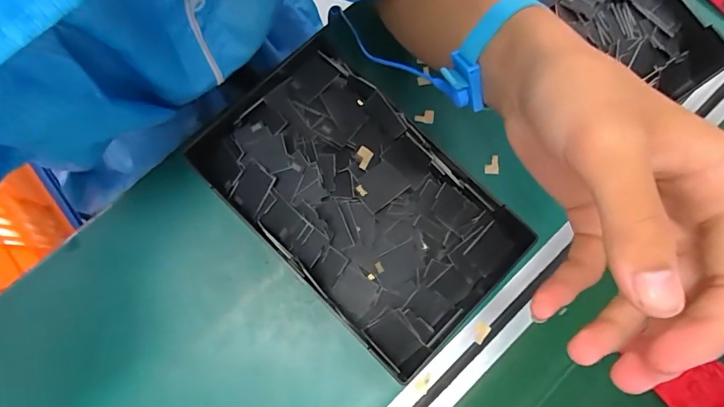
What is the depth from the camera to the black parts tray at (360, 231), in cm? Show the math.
Edges: (252, 94), (470, 311)
Actual span across the view ≈ 26.8 cm
Span in pixels = √((470 - 252)² + (311 - 94)²) = 308 px
Focal length ≈ 450 px
Depth = focal length × actual span / span in pixels = 450 × 26.8 / 308 = 39.2 cm
